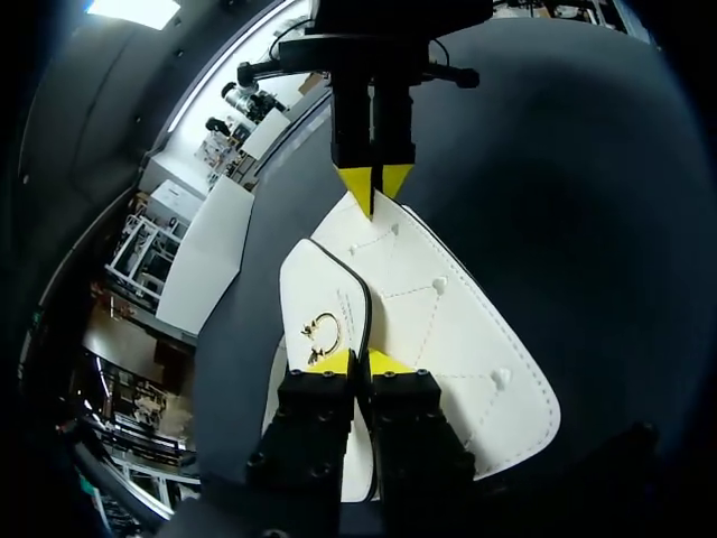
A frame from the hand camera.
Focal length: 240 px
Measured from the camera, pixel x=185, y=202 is 418.3 centimeters away.
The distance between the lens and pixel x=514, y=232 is 13.7 centimeters.
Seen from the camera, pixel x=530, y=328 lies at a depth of 10.7 centimeters.
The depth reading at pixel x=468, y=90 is 24.1 centimeters.
